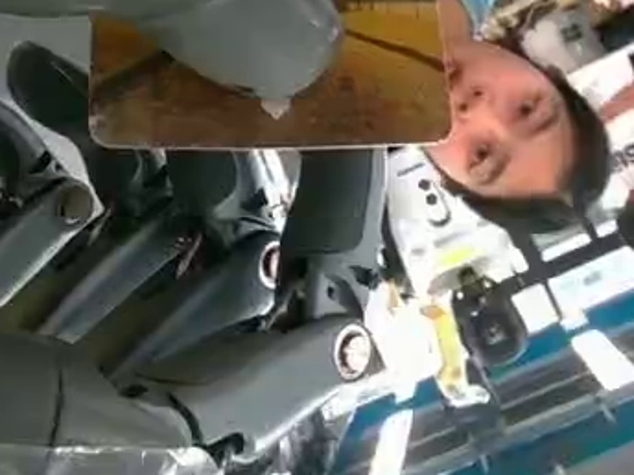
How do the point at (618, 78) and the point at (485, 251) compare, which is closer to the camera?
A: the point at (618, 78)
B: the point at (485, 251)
B
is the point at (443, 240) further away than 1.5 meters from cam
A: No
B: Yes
B
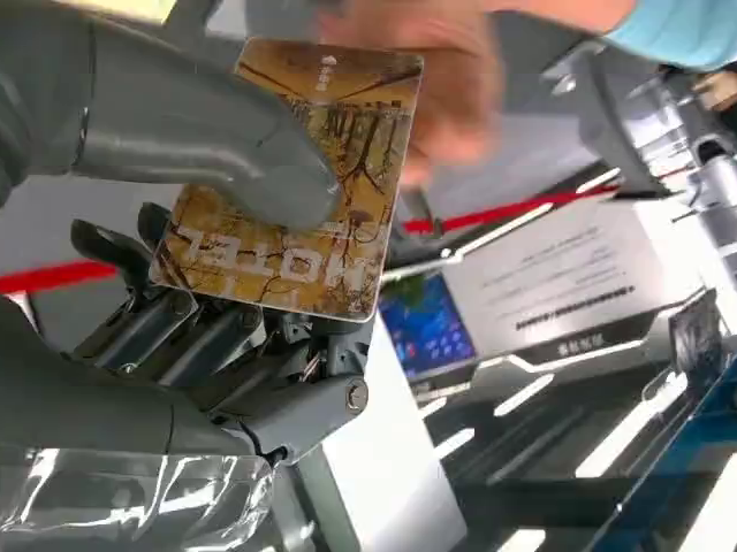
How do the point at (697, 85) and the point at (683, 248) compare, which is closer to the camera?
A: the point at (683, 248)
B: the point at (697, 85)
B
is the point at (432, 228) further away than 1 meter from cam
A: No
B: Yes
B
